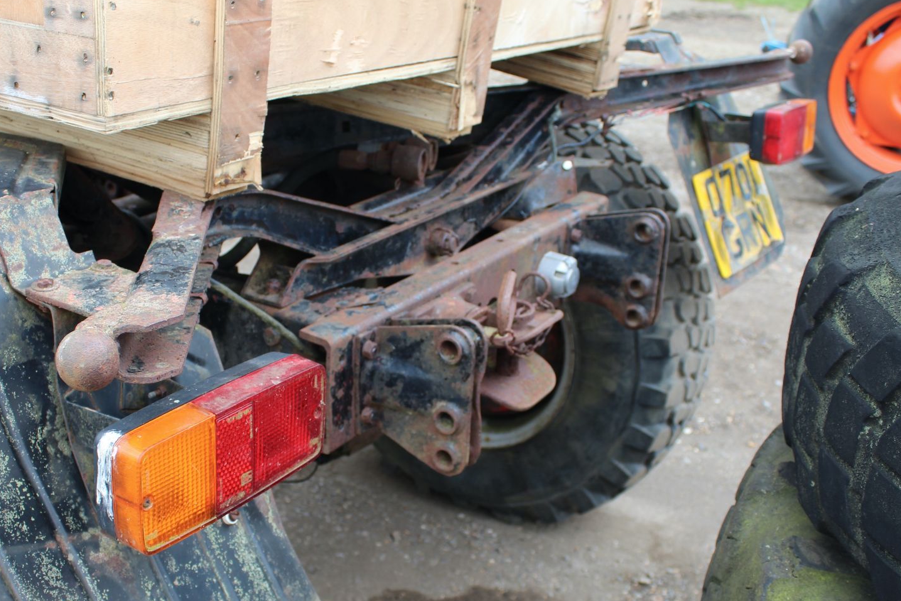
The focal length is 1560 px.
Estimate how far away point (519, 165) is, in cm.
274.0
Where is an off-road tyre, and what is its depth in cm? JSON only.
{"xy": [606, 373], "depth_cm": 308.0}
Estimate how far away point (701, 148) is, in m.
3.003
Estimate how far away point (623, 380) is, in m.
3.064
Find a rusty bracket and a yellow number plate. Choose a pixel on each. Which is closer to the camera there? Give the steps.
Rusty bracket: at (423, 298), depth ≈ 229.2 cm
Yellow number plate: at (736, 213), depth ≈ 305.3 cm
Comparison: 229.2 < 305.3
Closer: rusty bracket
